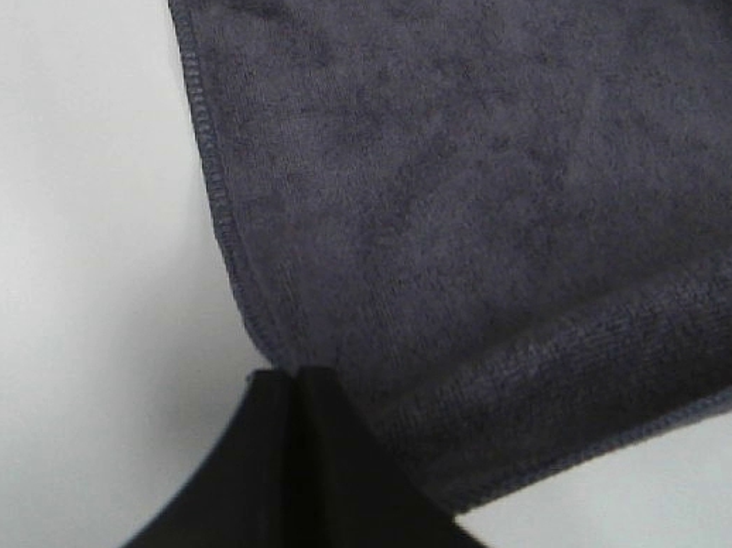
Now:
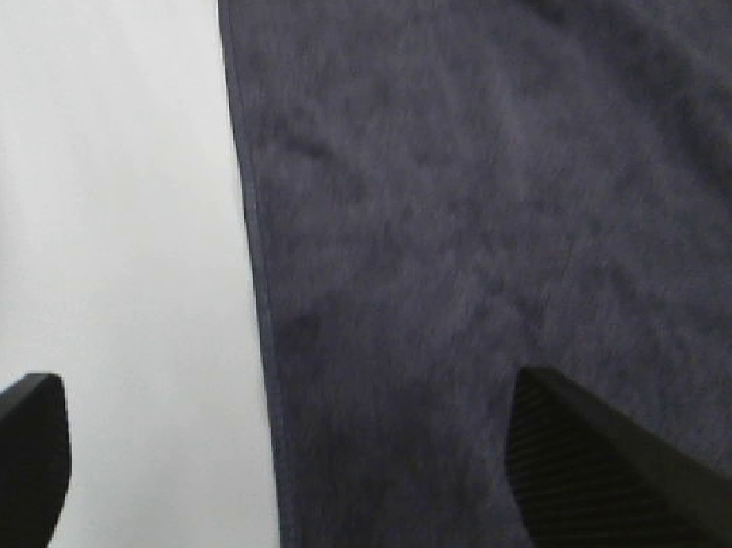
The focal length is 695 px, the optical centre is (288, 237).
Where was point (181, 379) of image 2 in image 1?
[114, 280]
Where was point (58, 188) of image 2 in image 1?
out of view
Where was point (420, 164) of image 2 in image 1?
[396, 19]
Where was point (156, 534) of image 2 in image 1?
[89, 466]
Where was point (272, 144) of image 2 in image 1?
[215, 4]
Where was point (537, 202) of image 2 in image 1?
[538, 55]
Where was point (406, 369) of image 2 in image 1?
[392, 252]
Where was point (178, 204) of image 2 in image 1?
[102, 76]
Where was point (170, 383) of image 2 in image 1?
[100, 285]
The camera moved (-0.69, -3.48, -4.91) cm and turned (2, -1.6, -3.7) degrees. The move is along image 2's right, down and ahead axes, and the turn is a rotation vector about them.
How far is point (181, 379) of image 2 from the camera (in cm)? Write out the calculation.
In image 1: (114, 280)
Lens distortion: small
Without the rotation = (114, 280) rotated by (-2, 1.6, 3.7) degrees = (131, 293)
Disparity in y = 293 - 379 = -86 px
Pixels from centre = 293 - 237 = 56 px
Depth = (focal length * move down - pixels from centre * move ahead) / disparity = (695 * (-3.48) - 56 * (-4.91)) / (-86) = (-2418.6 - (-274.96)) / (-86) = -2143.64 / (-86) = 24.9 cm
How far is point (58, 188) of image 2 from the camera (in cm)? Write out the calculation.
In image 1: out of view, so can't triangulate
Estimated depth ~ 28.0 cm
